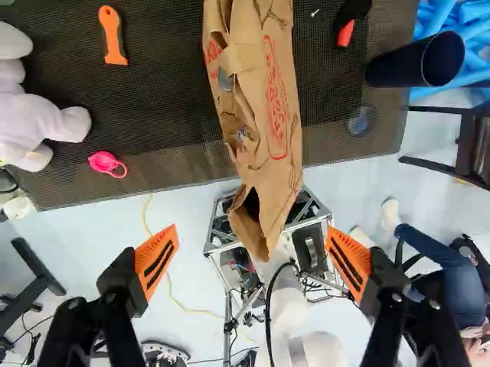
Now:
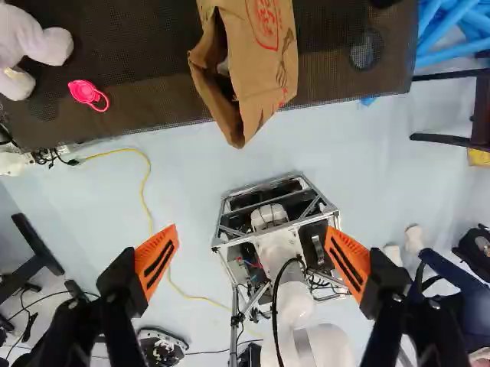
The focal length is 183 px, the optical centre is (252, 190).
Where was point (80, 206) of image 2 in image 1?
[81, 230]
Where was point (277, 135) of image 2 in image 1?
hidden
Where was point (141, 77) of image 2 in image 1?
[158, 148]
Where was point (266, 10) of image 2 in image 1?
[278, 116]
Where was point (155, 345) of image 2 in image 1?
[158, 357]
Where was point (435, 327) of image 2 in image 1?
on the gripper
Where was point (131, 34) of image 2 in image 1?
[149, 113]
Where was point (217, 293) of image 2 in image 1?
[217, 306]
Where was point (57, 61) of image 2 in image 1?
[77, 140]
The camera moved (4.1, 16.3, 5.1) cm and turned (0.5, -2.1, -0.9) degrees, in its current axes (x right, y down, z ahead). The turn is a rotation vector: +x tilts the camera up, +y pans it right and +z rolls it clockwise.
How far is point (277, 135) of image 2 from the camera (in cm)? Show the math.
Same point in image 1: hidden, so can't triangulate
Depth by eye ≈ 115.5 cm
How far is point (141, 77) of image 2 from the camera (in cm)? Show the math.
Same point in image 1: (158, 148)
Lens distortion: small
Without the rotation = (158, 148) rotated by (-0.5, 2.1, 0.9) degrees = (167, 149)
Shift in y = 149 − 77 = 72 px
Pixels from centre = 149 − 190 = -41 px
Depth = (focal length × move down − pixels from centre × move ahead) ÷ shift = (183 × 16.3 − (-41) × 5.1) ÷ 72 = (2982.9 − (-209.1)) ÷ 72 = 3192 ÷ 72 = 44.3 cm
